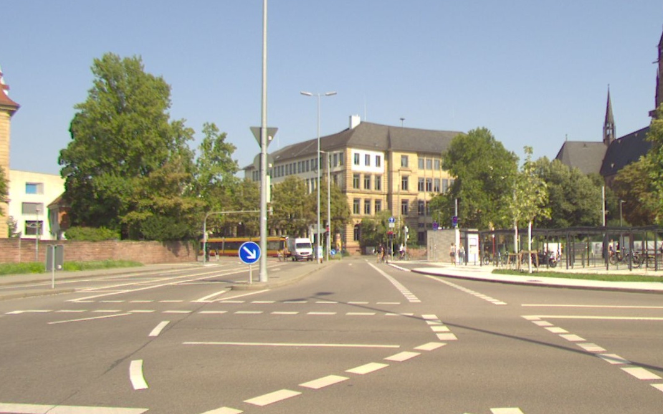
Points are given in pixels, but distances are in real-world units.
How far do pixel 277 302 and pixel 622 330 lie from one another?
24.6ft

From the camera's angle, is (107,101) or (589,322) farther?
(107,101)

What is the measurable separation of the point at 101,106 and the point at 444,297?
2430 inches

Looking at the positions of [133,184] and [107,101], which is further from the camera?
[107,101]

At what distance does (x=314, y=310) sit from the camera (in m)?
12.2

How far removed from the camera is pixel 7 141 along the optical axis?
66.5 m

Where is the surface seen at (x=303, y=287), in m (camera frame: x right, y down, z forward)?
(-0.80, 2.39, 19.05)

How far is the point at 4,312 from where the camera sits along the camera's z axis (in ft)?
43.4

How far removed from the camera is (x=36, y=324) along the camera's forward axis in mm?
11126

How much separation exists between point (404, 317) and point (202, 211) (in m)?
65.0

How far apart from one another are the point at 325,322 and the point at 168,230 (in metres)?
57.7

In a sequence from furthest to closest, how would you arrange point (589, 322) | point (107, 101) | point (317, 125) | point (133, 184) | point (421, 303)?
point (107, 101) → point (133, 184) → point (317, 125) → point (421, 303) → point (589, 322)

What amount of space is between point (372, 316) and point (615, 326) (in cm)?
420

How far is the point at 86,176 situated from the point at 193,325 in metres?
79.7

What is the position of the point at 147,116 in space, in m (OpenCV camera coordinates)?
(-19.57, -9.51, 71.02)

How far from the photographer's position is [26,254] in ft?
181

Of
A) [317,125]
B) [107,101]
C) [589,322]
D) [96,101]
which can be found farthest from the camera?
[96,101]

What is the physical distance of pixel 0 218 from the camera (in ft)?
180

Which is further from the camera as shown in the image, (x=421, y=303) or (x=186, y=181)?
(x=186, y=181)

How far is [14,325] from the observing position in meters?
11.2

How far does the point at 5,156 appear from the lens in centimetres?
6628

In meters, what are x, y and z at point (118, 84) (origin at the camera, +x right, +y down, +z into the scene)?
(-22.81, -12.95, 71.76)

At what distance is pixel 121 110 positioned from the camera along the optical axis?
240ft
